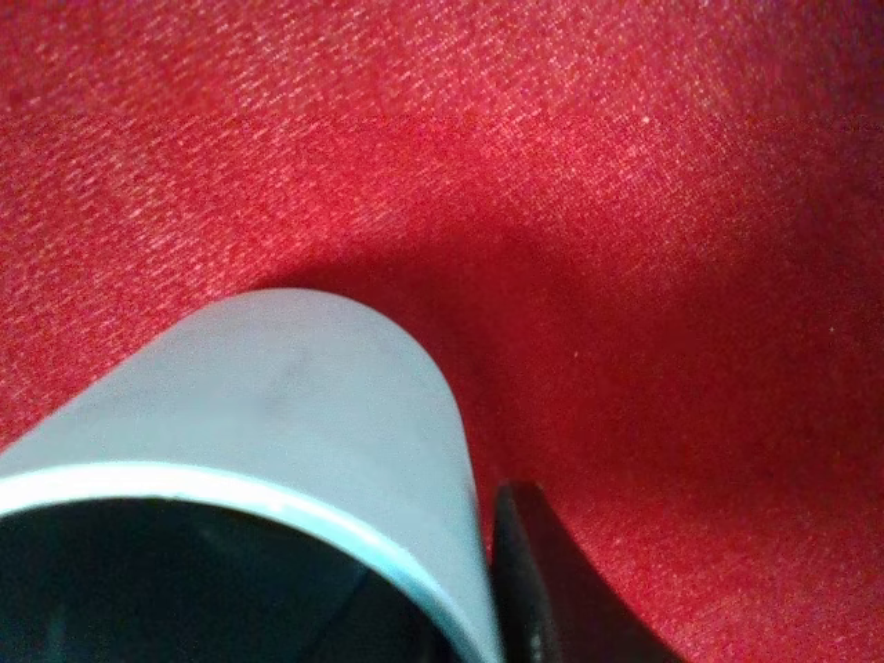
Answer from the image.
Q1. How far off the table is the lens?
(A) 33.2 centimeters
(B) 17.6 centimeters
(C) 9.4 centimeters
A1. B

